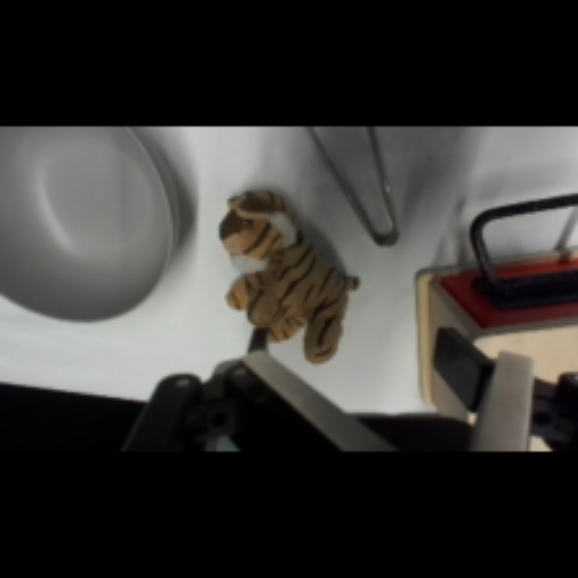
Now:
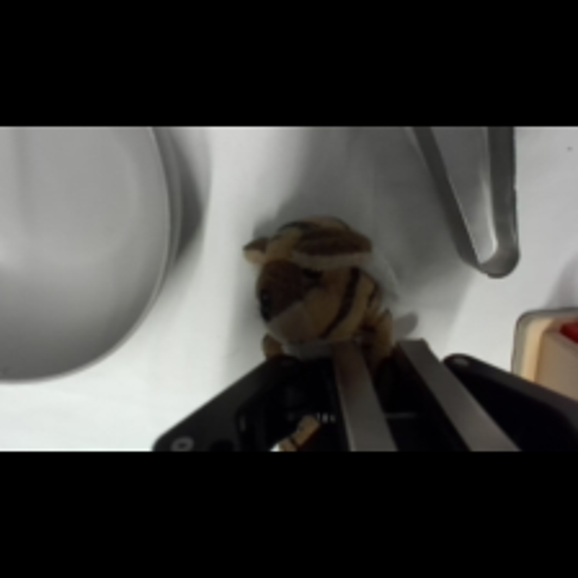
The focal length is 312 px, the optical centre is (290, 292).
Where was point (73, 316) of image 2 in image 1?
[116, 284]
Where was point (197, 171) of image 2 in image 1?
[187, 186]
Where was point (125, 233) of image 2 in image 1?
[144, 229]
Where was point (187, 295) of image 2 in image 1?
[187, 268]
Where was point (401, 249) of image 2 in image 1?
[326, 230]
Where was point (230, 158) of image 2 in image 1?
[208, 177]
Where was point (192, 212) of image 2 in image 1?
[186, 213]
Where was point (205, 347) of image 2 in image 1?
[202, 303]
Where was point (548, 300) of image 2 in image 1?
[433, 261]
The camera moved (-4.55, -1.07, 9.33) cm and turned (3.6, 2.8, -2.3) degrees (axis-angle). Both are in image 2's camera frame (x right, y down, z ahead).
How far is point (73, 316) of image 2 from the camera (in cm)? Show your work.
Same point in image 1: (116, 284)
Lens distortion: small
With the camera's turn undone = (116, 284) rotated by (-3.6, -2.8, 2.3) degrees = (96, 296)
Shift in x = 96 - 73 = 23 px
Pixels from centre = 96 - 290 = -194 px
Depth = (focal length × move right - pixels from centre × move ahead) / shift = (312 × (-4.55) - (-194) × 9.33) / 23 = (-1419.6 - (-1810.02)) / 23 = 390.42 / 23 = 17.0 cm
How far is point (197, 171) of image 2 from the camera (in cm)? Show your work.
Same point in image 1: (187, 186)
Lens distortion: small
With the camera's turn undone = (187, 186) rotated by (-3.6, -2.8, 2.3) degrees = (176, 202)
Shift in y = 202 - 171 = 31 px
Pixels from centre = 202 - 292 = -90 px
Depth = (focal length × move down - pixels from centre × move ahead) / shift = (312 × (-1.07) - (-90) × 9.33) / 31 = (-333.84 - (-839.7)) / 31 = 505.86 / 31 = 16.3 cm
